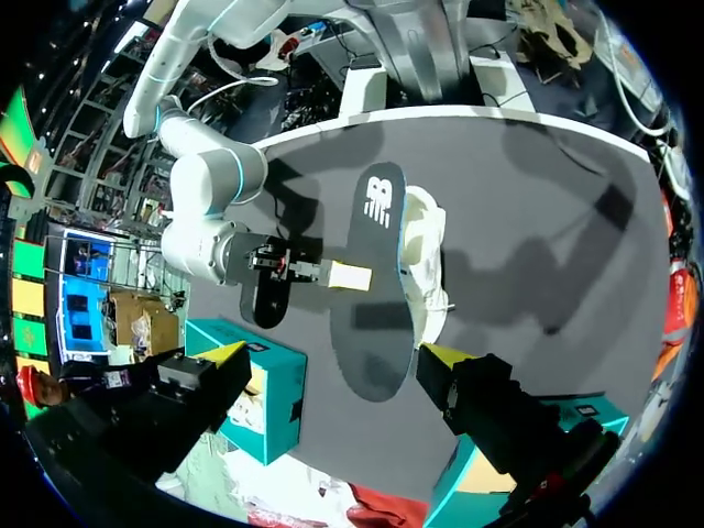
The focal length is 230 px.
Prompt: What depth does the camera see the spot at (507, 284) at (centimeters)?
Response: 35.9 cm

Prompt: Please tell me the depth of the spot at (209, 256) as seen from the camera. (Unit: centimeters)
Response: 27.5 cm

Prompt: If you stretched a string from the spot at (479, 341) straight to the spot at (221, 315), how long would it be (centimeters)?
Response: 73.9 cm

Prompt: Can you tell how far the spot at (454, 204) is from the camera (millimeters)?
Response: 423 mm

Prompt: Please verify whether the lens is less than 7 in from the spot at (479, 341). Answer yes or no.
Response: No

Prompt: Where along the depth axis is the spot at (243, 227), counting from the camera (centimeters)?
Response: 31.8 cm

